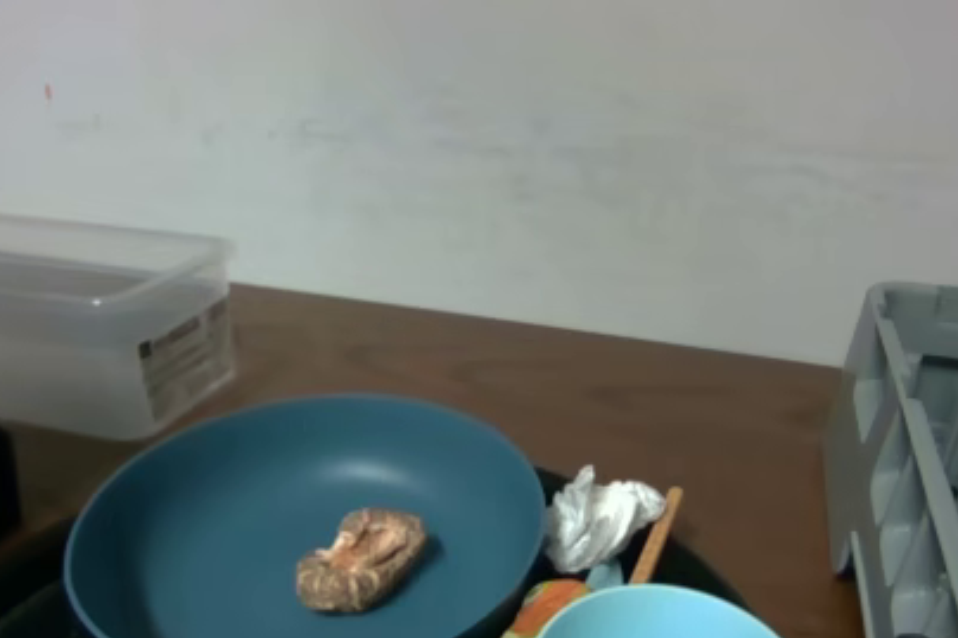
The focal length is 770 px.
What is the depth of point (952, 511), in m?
0.250
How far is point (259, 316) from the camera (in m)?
0.665
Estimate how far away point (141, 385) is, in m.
0.462
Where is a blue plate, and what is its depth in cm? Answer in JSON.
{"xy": [198, 525], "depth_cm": 38.0}
